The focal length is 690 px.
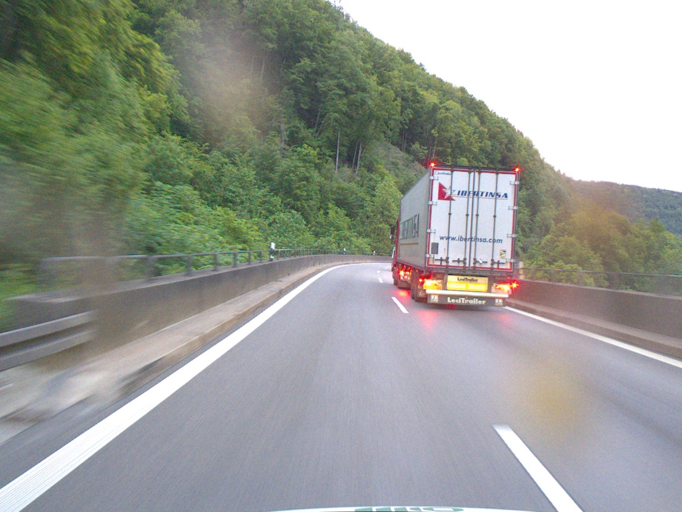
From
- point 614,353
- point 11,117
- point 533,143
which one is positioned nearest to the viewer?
point 614,353

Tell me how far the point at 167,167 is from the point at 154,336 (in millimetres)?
36017

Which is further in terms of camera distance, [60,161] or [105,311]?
[60,161]

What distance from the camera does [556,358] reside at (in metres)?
10.5

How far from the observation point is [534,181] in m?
18.5

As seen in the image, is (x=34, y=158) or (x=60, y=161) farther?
(x=60, y=161)

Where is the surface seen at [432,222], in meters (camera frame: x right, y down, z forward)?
(2.44, -0.84, 18.23)

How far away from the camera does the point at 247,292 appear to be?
1900cm

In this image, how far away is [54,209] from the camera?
1507cm

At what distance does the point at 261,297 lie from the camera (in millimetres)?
18592

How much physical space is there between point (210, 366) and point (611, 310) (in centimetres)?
1019

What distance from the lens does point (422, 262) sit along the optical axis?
66.7 ft

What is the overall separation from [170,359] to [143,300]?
56.6 inches

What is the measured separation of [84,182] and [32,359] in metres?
10.1

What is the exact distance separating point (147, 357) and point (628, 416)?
5503 mm

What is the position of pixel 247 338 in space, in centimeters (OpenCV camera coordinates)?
(-162, 135, 1202)

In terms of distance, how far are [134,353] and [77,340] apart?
1361mm

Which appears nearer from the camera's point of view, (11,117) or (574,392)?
(574,392)

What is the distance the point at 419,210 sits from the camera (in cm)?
2237

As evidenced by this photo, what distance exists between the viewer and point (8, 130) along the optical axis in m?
13.7

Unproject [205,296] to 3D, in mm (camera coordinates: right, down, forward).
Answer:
(-2684, 763, 13776)

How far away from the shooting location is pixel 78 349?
7.62m

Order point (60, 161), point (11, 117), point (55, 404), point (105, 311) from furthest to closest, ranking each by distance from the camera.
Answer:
1. point (60, 161)
2. point (11, 117)
3. point (105, 311)
4. point (55, 404)
